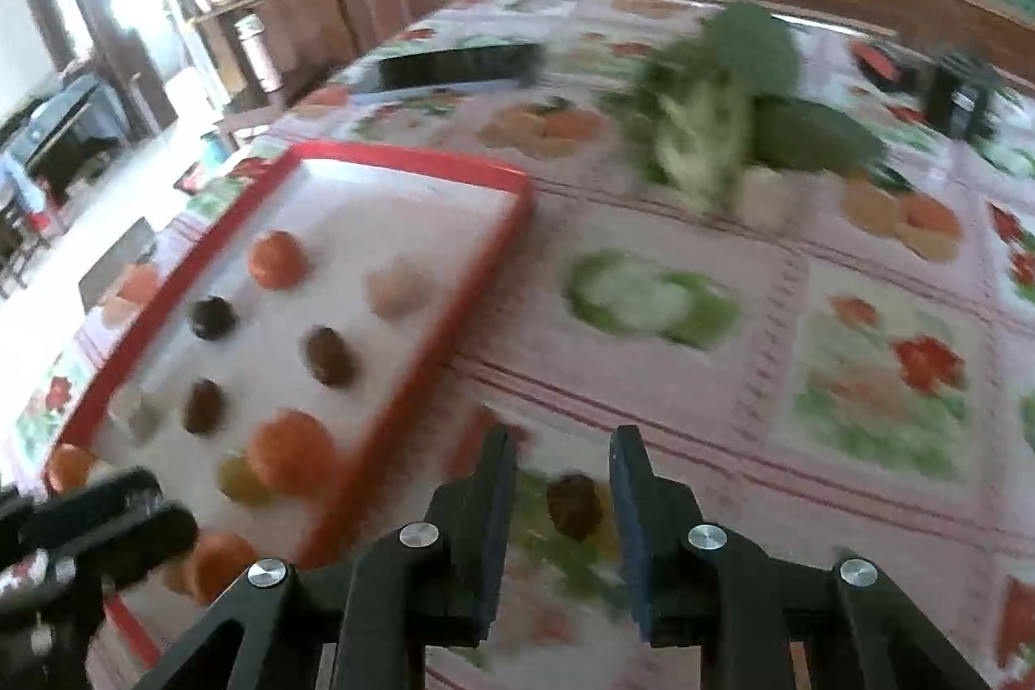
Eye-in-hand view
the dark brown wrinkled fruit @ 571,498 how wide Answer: 19 millimetres
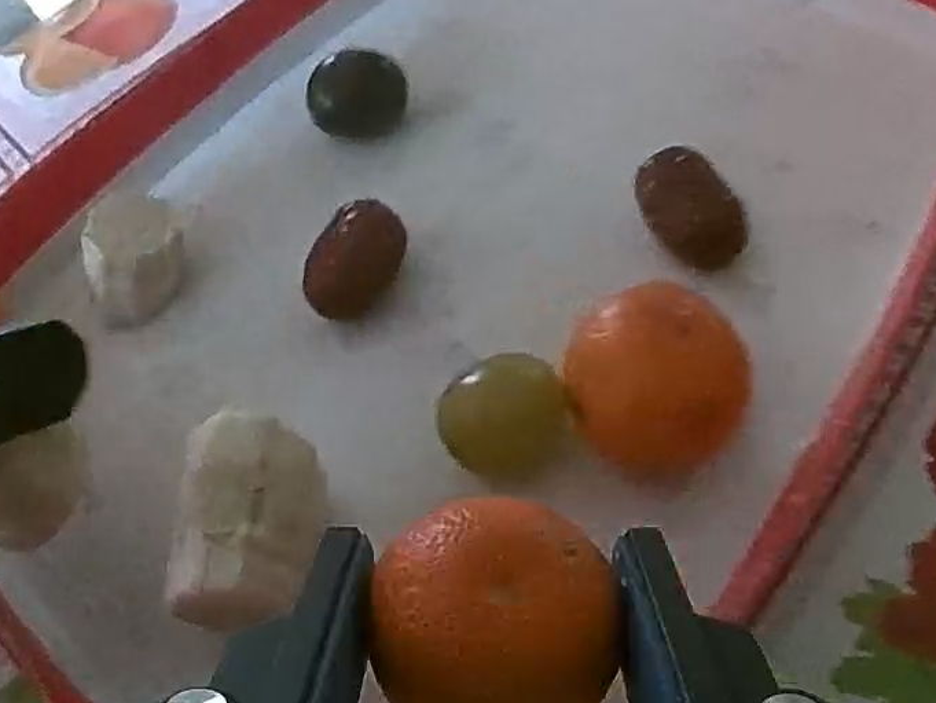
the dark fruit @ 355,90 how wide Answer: 28 millimetres
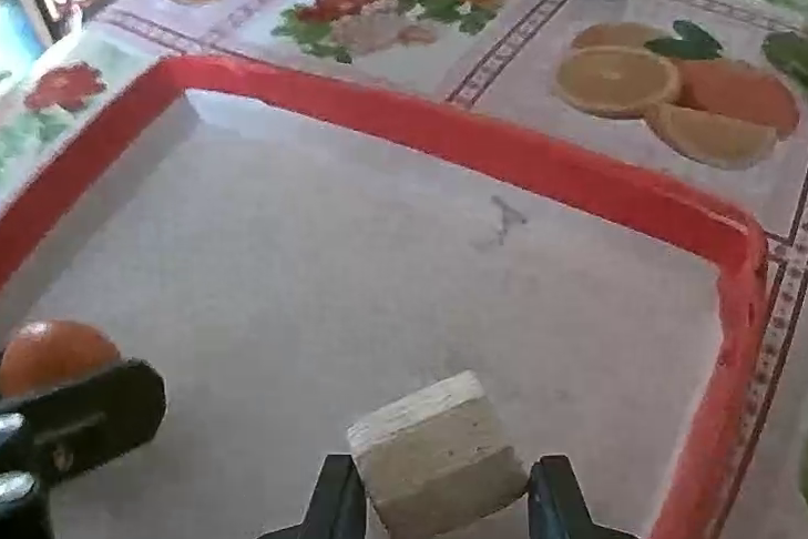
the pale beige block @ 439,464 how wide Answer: 25 millimetres
